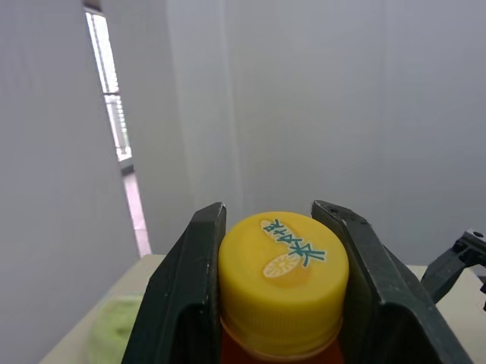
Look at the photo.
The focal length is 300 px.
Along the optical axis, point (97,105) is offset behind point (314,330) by 705 millimeters.
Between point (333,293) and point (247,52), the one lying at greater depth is point (247,52).
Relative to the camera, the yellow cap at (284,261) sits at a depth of 68 millimeters.
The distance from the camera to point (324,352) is 68 millimeters.
